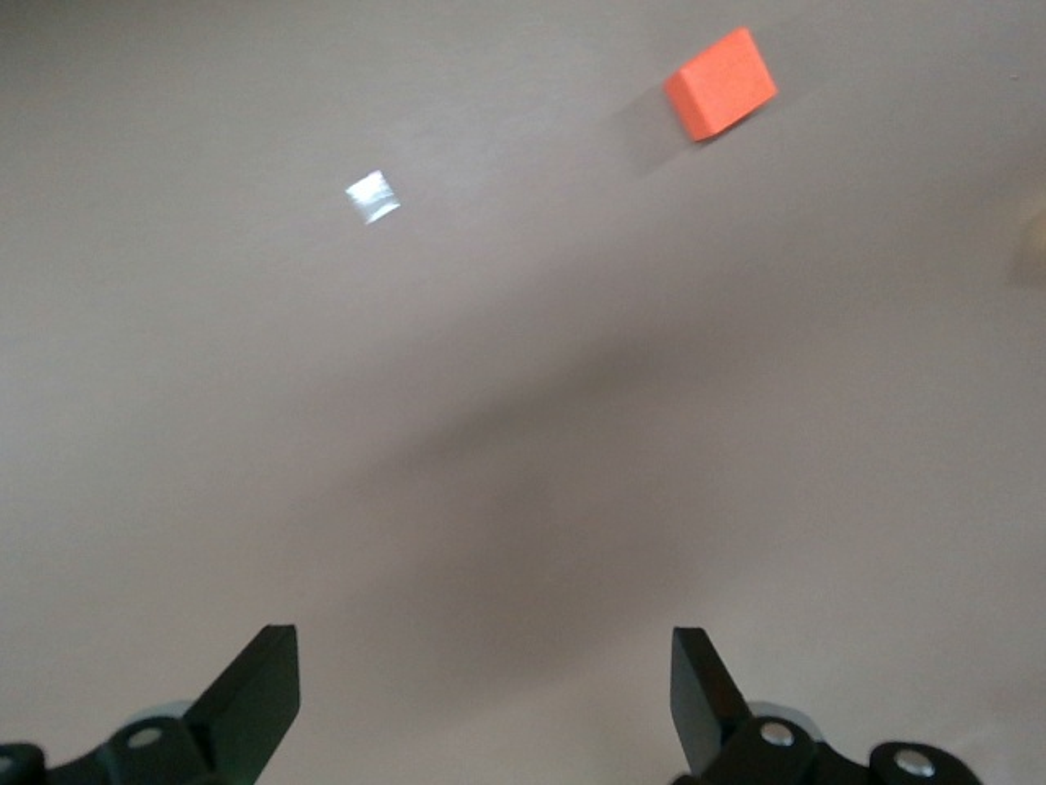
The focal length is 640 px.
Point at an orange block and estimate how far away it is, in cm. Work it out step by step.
Location: (724, 82)
Opposite edges: (701, 53), (741, 116)
Size in the image = sqrt((741 - 701)^2 + (116 - 53)^2) = 75 px
Real size ≈ 5.0 cm
Depth = focal length * real size / size in the image = 640 * 5.0 / 75 = 42.7 cm
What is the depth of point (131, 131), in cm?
45.5
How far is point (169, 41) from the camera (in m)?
0.440
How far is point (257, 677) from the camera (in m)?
0.126
